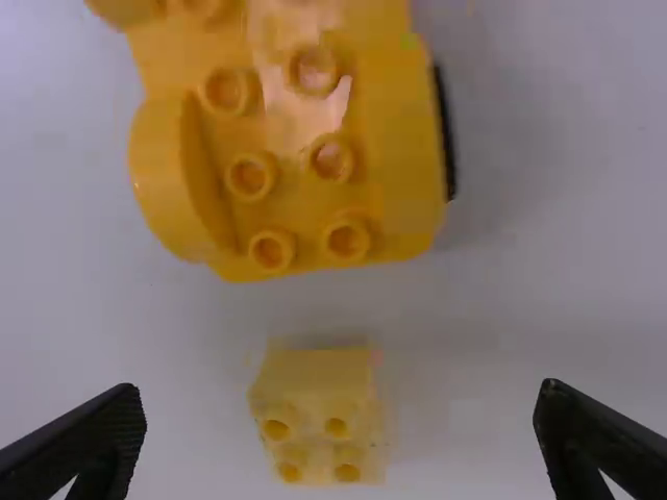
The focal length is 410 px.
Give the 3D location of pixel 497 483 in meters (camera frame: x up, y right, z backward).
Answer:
(-0.074, 0.053, -0.131)

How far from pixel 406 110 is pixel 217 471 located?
14.4cm

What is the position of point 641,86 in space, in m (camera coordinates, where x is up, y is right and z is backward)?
(0.033, 0.061, -0.080)

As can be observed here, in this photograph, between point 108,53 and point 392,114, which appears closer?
point 392,114

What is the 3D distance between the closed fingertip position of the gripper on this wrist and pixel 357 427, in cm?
1.3

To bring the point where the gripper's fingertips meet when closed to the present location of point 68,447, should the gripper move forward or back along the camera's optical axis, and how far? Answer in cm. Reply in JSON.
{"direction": "back", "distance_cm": 2.5}

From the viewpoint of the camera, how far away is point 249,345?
0.12 m

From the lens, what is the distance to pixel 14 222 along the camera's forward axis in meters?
0.12

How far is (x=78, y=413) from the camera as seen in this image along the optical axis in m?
0.08

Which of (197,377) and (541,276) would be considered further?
(197,377)

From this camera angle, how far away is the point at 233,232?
0.08 m

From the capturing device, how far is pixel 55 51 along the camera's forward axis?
9.4cm

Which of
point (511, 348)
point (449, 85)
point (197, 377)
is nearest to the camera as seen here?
point (449, 85)

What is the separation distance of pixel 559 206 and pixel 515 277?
0.02 m

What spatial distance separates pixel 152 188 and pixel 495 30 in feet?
0.23

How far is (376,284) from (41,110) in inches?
3.72

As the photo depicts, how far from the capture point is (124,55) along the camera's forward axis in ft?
0.30

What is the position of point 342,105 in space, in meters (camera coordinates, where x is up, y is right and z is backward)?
(0.026, 0.001, -0.070)

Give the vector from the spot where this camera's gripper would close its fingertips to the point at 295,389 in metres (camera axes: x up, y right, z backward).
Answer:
(0.001, -0.011, -0.008)

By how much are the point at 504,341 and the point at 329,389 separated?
0.05m

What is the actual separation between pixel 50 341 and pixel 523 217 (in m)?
0.15

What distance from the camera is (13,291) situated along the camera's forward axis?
0.13 metres

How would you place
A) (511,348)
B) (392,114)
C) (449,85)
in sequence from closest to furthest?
(392,114) → (449,85) → (511,348)

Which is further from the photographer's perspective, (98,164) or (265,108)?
(98,164)

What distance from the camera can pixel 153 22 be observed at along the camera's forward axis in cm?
7.1

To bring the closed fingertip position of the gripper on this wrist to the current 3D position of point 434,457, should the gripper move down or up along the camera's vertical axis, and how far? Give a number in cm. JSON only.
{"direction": "down", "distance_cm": 3.0}

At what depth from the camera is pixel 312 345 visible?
11.8cm
